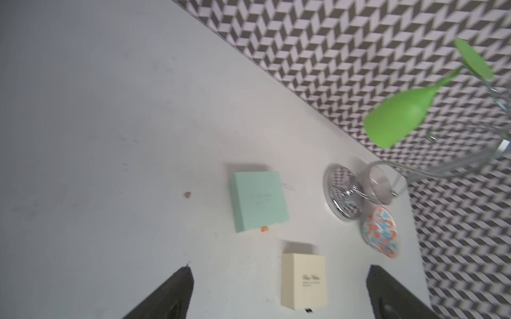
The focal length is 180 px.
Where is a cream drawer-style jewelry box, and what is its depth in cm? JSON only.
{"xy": [304, 282], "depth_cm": 32.5}
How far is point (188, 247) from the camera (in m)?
0.273
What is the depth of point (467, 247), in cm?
58.3
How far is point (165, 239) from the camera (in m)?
0.261
